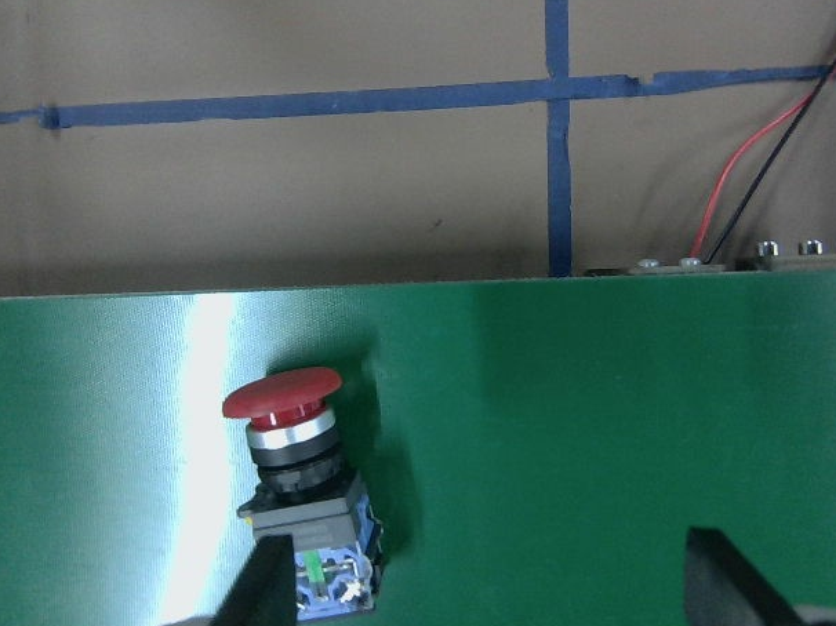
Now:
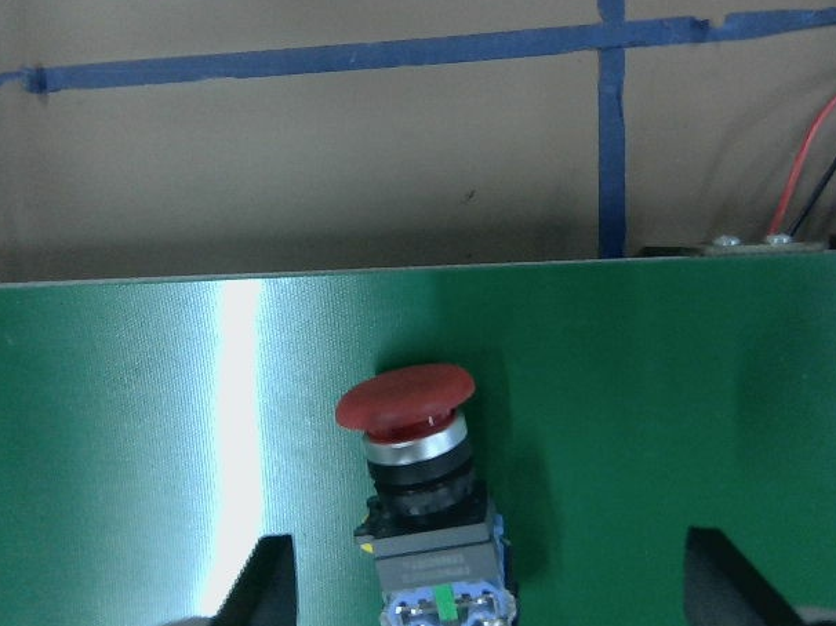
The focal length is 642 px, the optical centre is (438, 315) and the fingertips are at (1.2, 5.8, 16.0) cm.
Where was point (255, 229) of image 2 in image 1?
[244, 251]
